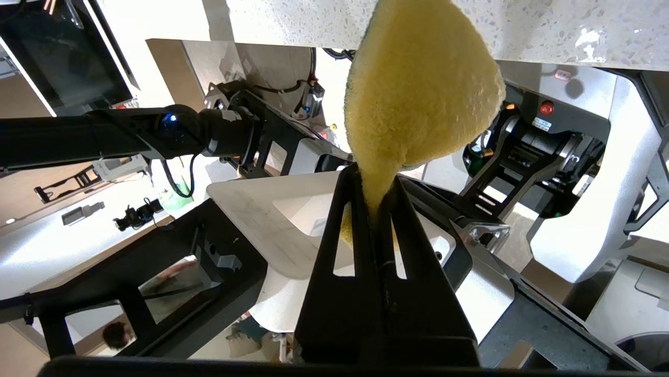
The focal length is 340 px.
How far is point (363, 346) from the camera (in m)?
0.07
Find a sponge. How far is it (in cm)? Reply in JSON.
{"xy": [418, 89], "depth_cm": 10.6}
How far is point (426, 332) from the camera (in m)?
0.07
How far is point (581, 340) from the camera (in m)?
0.32
